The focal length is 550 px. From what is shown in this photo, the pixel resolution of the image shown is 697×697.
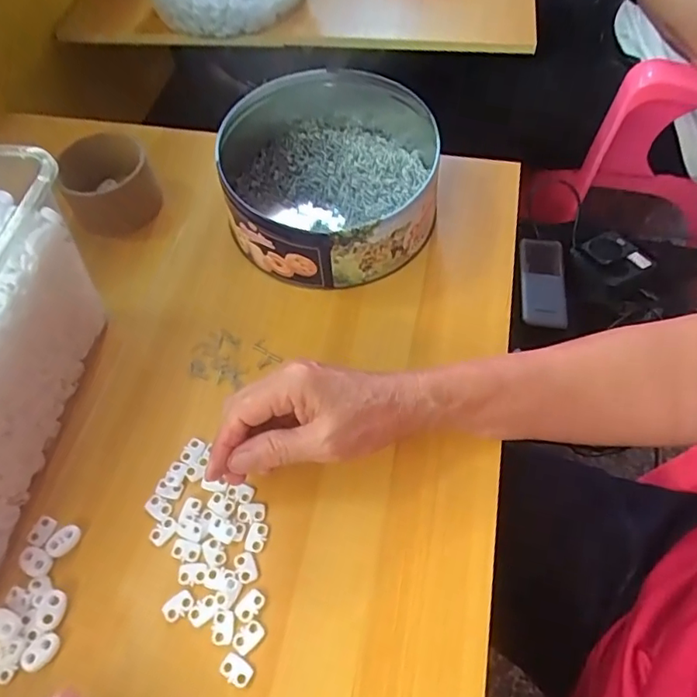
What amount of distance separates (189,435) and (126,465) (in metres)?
0.047

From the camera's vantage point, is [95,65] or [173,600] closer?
[173,600]

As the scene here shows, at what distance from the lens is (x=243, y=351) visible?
43.2 cm

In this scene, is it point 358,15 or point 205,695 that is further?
point 358,15

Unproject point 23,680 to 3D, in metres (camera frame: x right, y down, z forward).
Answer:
(-0.191, 0.195, 0.324)

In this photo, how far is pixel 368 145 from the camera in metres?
0.535

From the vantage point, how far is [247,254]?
1.542 ft

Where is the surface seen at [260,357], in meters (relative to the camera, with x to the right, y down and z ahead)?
(-0.069, 0.007, 0.429)

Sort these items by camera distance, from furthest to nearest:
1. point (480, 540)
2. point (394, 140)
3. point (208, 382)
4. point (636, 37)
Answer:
point (636, 37)
point (394, 140)
point (208, 382)
point (480, 540)

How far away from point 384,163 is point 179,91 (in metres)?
0.731

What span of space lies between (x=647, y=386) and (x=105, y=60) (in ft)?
3.558

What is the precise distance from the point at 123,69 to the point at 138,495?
947 millimetres

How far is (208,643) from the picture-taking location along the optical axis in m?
0.330

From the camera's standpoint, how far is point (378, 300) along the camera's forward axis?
0.447 metres

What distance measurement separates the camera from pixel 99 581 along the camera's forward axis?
1.148ft

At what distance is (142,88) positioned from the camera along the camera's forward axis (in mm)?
1062

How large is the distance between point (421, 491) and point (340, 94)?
0.373 m

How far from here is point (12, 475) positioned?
0.359 meters

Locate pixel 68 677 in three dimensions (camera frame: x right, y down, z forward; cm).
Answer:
(-16.5, 19.4, 32.4)

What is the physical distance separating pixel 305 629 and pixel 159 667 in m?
0.088

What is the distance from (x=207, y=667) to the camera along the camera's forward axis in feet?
1.062

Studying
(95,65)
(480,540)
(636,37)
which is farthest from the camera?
(95,65)
